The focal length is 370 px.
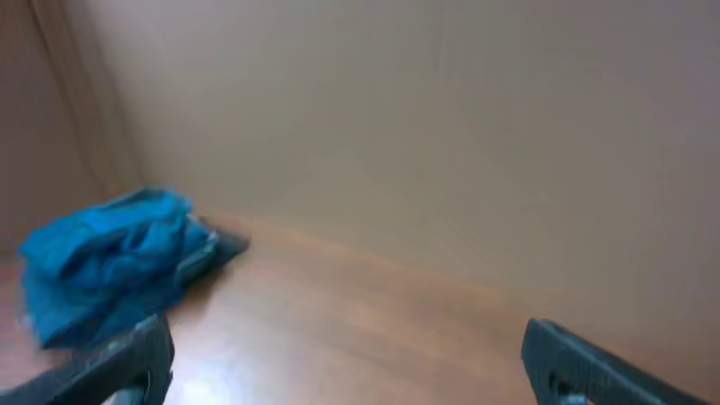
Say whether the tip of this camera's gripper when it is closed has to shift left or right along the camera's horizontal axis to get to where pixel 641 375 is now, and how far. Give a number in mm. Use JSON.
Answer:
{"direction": "right", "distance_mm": 51}

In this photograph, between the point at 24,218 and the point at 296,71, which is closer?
the point at 296,71

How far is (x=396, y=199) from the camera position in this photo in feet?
2.045

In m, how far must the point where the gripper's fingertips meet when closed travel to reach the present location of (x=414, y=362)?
0.436

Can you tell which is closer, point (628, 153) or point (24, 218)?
point (628, 153)

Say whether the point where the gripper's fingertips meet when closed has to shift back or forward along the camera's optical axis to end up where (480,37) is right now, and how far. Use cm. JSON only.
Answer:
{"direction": "forward", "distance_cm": 34.6}

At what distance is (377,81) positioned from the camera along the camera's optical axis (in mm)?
537

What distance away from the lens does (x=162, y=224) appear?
61.2cm

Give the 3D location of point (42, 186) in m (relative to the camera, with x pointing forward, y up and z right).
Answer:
(0.842, 0.035, -0.734)

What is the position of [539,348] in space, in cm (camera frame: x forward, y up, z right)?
(8.8, -3.6, 4.4)

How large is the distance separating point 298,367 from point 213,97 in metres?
0.536

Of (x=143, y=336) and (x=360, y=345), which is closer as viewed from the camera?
(x=143, y=336)

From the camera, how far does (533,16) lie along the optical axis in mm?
404

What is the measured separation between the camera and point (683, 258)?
44.9cm

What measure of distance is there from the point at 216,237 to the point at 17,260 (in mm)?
449

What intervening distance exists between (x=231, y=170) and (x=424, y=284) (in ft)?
1.590

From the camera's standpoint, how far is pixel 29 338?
1.846 ft

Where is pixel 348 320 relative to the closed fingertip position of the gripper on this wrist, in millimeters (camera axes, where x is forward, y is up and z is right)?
(463, -147, -13)

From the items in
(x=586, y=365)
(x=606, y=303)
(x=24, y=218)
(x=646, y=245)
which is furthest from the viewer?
(x=24, y=218)

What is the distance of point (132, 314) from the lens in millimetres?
560

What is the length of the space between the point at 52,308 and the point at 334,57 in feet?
1.843

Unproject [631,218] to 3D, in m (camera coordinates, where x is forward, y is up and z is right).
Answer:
(0.456, -0.022, 0.347)

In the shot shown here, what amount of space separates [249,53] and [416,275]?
484 mm

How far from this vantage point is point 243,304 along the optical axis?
603mm

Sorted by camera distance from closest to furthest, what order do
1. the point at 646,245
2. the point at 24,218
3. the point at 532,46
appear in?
the point at 532,46
the point at 646,245
the point at 24,218

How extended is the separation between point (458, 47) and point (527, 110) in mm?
117

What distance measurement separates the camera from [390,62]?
1.681 ft
